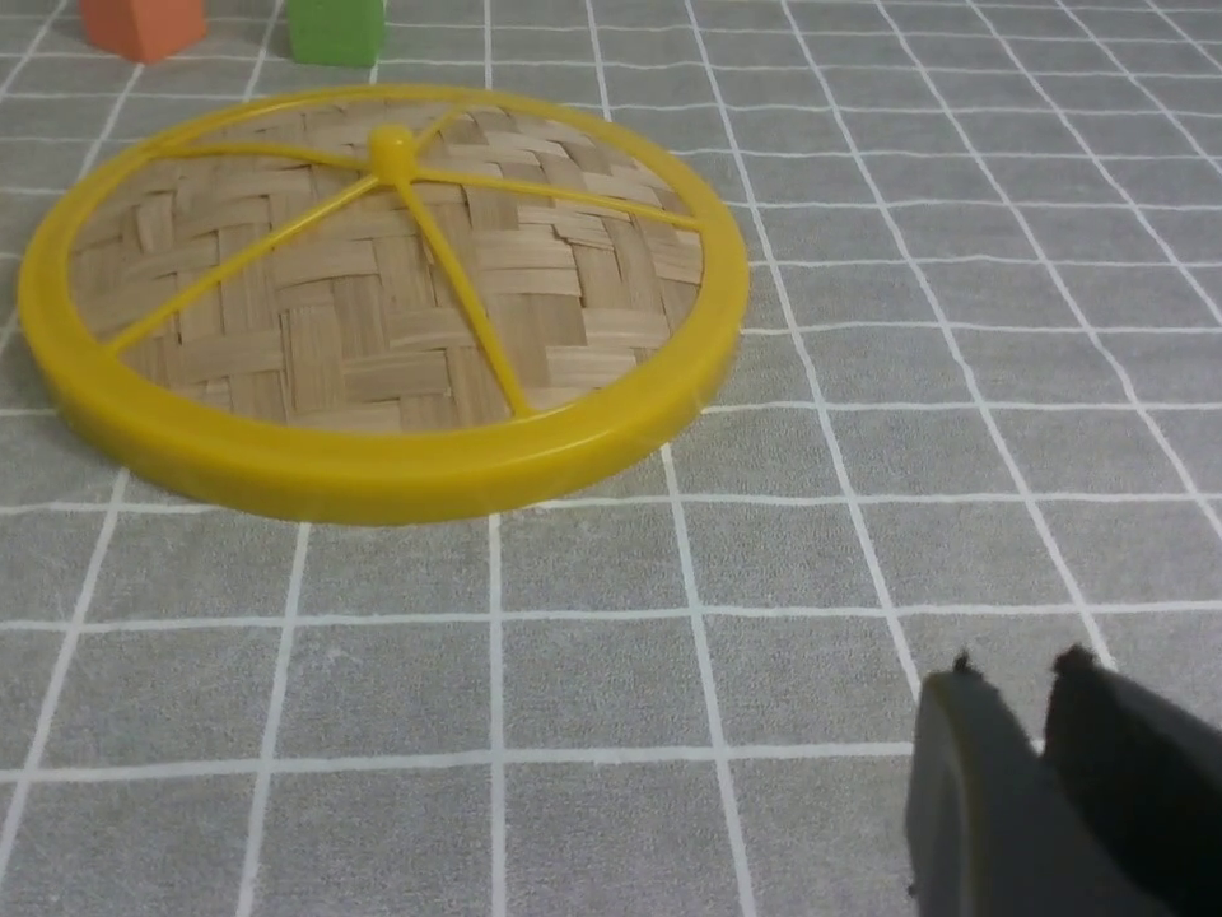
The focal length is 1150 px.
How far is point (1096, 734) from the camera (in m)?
0.10
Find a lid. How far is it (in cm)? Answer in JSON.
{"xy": [381, 298], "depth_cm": 32.1}
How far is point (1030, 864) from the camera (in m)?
0.08
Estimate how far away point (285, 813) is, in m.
0.24
